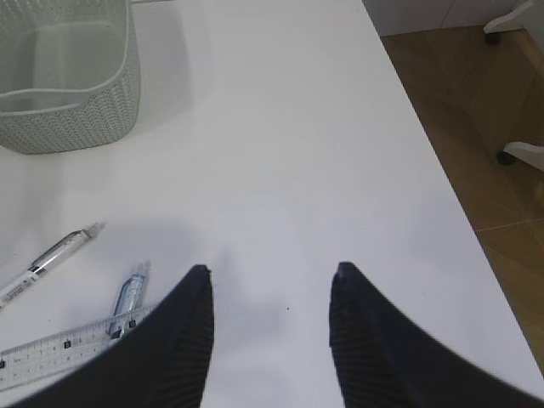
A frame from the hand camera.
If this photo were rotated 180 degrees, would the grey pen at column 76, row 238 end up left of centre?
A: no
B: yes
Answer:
A: no
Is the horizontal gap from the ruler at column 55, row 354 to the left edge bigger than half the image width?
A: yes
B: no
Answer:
B: no
